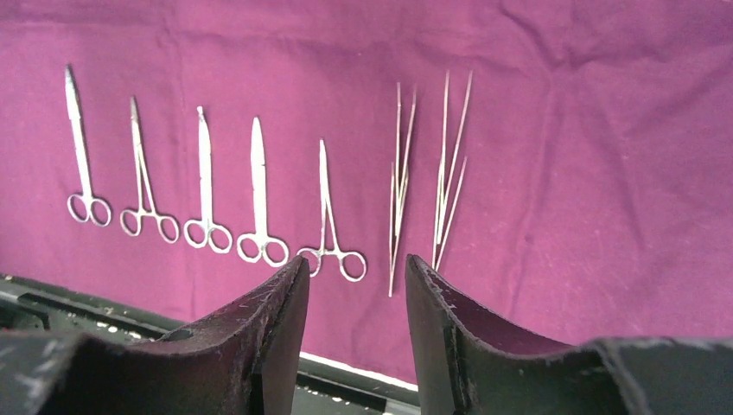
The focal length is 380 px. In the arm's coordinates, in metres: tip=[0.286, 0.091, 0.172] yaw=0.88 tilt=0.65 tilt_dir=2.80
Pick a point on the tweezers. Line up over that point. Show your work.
Tweezers: pixel (402, 173)
Spot straight below the gripper: (410, 185)
Offset right in the image ≈ -0.006 m
Offset up in the image ≈ 0.009 m
Image right, in the arm's axes = (cos(yaw), sin(yaw)) = (cos(0.88), sin(0.88)) = (0.637, 0.771)
Image up, in the arm's axes = (-sin(yaw), cos(yaw)) = (-0.771, 0.637)
Move = offset right · image right + offset up · image up = -0.006 · (0.637, 0.771) + 0.009 · (-0.771, 0.637) = (-0.011, 0.001) m
New position = tip + move = (0.286, 0.091) + (-0.011, 0.001) = (0.275, 0.092) m
Length of the move = √((-0.011)² + 0.001²) = 0.011 m
Lined up before moving (within 0.02 m)? 0.011 < 0.02, so yes
